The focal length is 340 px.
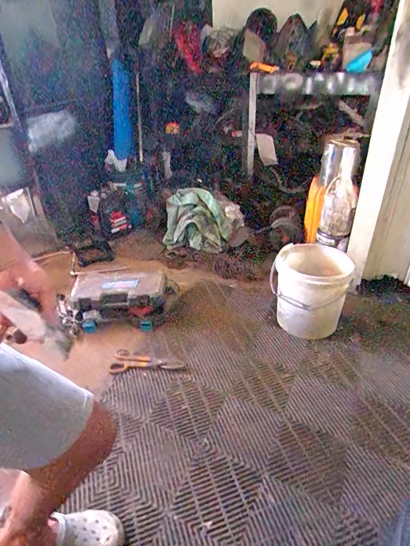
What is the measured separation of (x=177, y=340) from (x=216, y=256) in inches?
24.87

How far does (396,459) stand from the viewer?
1.007 meters

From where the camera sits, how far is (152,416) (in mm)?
1136

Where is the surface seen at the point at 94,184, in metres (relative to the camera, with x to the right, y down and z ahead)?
(-0.678, -0.543, 2.087)

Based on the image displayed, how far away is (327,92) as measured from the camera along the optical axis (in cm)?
170.3

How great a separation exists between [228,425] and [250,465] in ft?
0.468

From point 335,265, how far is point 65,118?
174.0cm

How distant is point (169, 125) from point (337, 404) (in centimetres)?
183.3

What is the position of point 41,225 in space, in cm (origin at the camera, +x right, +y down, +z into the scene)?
(-98.9, -28.7, 205.4)

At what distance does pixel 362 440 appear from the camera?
42.02 inches

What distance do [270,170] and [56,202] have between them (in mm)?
1328

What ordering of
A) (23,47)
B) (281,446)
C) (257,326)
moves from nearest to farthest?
(281,446) → (257,326) → (23,47)

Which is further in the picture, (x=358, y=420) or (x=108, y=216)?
(x=108, y=216)

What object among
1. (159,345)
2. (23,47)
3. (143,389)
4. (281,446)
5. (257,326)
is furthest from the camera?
(23,47)

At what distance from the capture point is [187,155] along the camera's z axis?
7.321ft

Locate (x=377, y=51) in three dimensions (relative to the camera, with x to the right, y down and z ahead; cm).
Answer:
(68.5, -88.1, 134.7)

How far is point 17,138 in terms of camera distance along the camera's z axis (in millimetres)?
1835

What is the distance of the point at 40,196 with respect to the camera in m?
2.064

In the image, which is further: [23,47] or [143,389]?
[23,47]

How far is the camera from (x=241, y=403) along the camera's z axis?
1.176 metres

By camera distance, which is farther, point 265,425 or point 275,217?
point 275,217

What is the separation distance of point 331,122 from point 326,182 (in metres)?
0.464

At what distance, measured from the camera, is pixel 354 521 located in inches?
34.04
